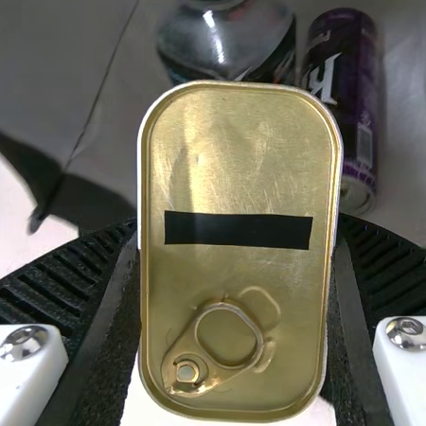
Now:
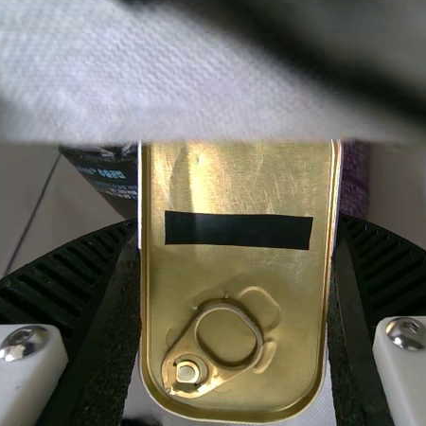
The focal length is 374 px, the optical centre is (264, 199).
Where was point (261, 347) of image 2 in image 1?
moved
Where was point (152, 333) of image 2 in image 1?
moved
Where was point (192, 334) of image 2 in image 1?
moved
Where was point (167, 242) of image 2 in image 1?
moved
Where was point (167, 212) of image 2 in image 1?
moved
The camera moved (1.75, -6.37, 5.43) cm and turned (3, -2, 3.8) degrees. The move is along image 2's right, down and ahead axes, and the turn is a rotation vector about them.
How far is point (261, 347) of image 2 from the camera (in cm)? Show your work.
In image 1: it moved, so can't triangulate
Depth by eye ≈ 10.6 cm
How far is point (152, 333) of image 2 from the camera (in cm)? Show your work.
In image 1: it moved, so can't triangulate
Depth by eye ≈ 10.6 cm
